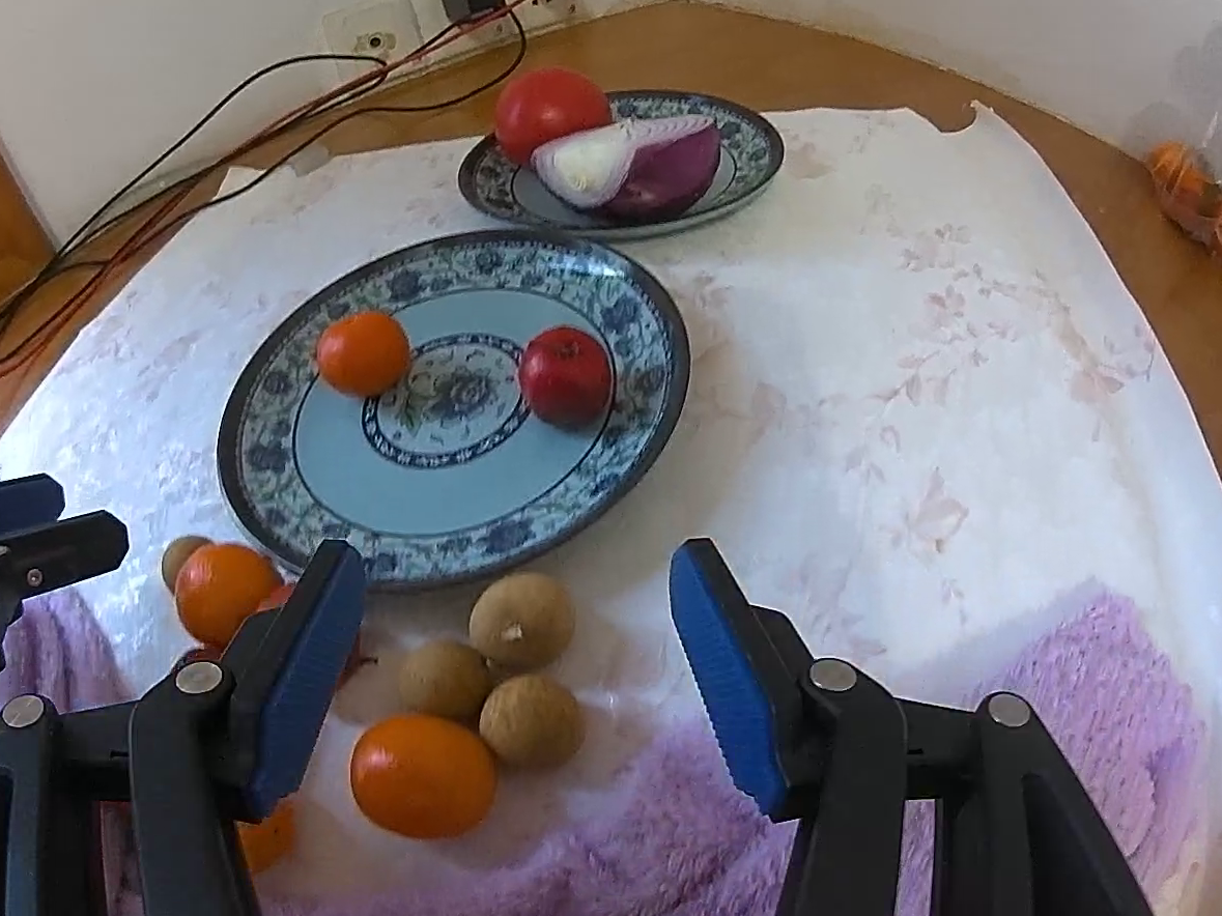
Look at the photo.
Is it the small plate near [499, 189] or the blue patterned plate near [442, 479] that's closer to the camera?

the blue patterned plate

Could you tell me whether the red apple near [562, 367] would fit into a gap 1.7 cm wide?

nope

